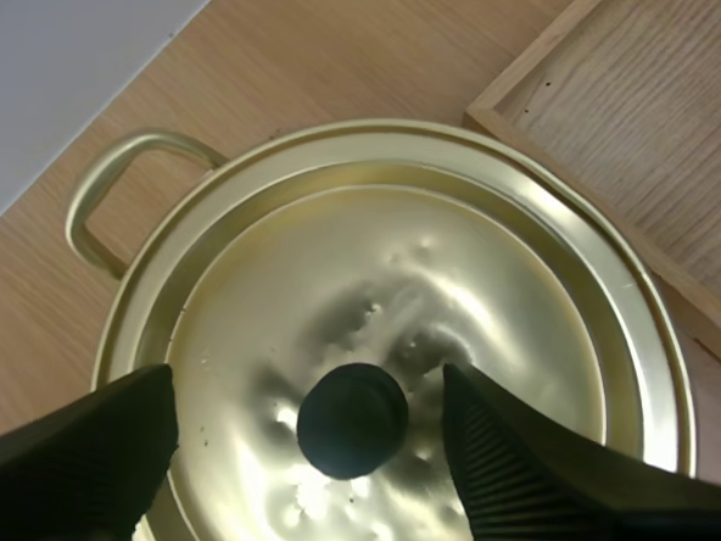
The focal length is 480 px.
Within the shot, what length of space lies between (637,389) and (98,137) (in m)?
0.26

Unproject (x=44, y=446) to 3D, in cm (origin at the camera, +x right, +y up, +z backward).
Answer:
(-4.6, -2.6, -6.9)

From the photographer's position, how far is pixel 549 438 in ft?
0.24

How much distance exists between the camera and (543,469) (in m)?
0.07

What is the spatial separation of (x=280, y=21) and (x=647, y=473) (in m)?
0.25

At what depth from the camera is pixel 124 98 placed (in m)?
0.24

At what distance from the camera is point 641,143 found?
19.7 centimetres

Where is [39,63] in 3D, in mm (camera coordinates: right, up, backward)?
(-176, 113, -254)

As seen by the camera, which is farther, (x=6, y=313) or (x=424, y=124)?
(x=6, y=313)

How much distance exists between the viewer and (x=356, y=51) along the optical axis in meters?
0.23

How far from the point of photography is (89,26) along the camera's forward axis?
0.824ft

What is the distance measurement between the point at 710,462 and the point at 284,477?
0.17m

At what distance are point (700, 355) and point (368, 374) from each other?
0.505ft

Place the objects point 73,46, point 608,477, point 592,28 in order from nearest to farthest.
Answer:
point 608,477 → point 592,28 → point 73,46

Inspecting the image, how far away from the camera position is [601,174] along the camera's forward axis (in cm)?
19.8

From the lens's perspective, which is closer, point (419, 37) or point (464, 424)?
point (464, 424)

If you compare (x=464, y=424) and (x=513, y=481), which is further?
(x=464, y=424)

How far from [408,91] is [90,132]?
166 mm

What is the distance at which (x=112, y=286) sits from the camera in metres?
0.23

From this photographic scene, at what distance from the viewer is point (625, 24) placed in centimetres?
20.4

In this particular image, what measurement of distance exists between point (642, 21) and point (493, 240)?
144mm

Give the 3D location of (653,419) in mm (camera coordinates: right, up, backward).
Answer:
(77, -39, -125)

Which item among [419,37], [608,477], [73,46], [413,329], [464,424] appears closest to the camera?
[608,477]
